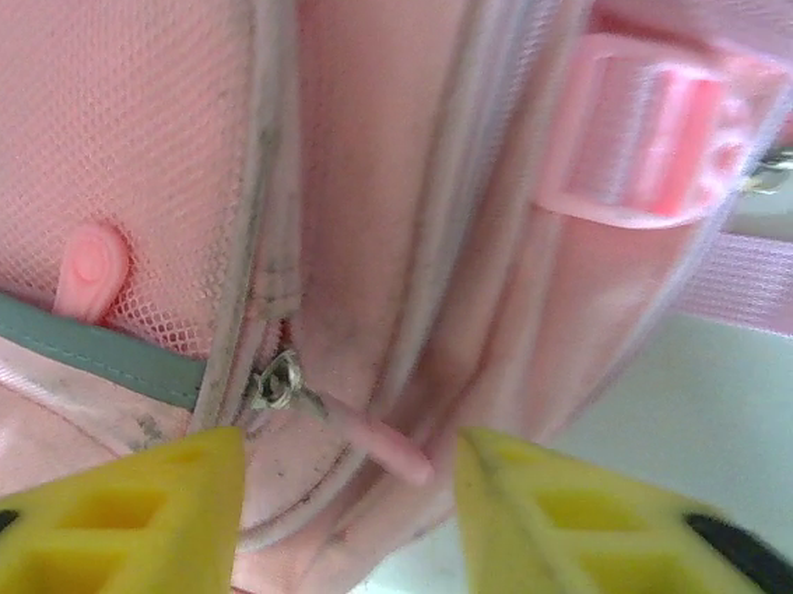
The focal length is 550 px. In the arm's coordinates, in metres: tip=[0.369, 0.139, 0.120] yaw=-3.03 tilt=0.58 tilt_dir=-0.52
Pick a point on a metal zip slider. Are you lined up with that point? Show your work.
Metal zip slider: at (279, 382)
Going straight down, the gripper lands at: (350, 454)
Gap right in the image ≈ -0.017 m
Gap up in the image ≈ 0.008 m
Image right, in the arm's axes = (cos(yaw), sin(yaw)) = (cos(-3.03), sin(-3.03)) = (-0.994, -0.111)
Image up, in the arm's axes = (-sin(yaw), cos(yaw)) = (0.111, -0.994)
Move = gap right × image right + gap up × image up = -0.017 × (-0.994, -0.111) + 0.008 × (0.111, -0.994) = (0.018, -0.006) m
New position = tip + move = (0.369, 0.139) + (0.018, -0.006) = (0.387, 0.133) m
Length of the move = √(0.018² + (-0.006)²) = 0.019 m
Lined up (within 0.02 m)? 0.019 < 0.02, so yes
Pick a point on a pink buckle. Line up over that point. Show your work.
Pink buckle: at (659, 134)
Going straight down, the gripper lands at: (350, 454)
Gap right in the image ≈ 0.043 m
Gap up in the image ≈ 0.055 m
Image right, in the arm's axes = (cos(yaw), sin(yaw)) = (cos(-3.03), sin(-3.03)) = (-0.994, -0.111)
Image up, in the arm's axes = (-sin(yaw), cos(yaw)) = (0.111, -0.994)
Move = gap right × image right + gap up × image up = 0.043 × (-0.994, -0.111) + 0.055 × (0.111, -0.994) = (-0.037, -0.059) m
New position = tip + move = (0.369, 0.139) + (-0.037, -0.059) = (0.332, 0.080) m
Length of the move = √((-0.037)² + (-0.059)²) = 0.070 m
Lined up before moving (within 0.02 m)? 0.070 ≥ 0.02, so no
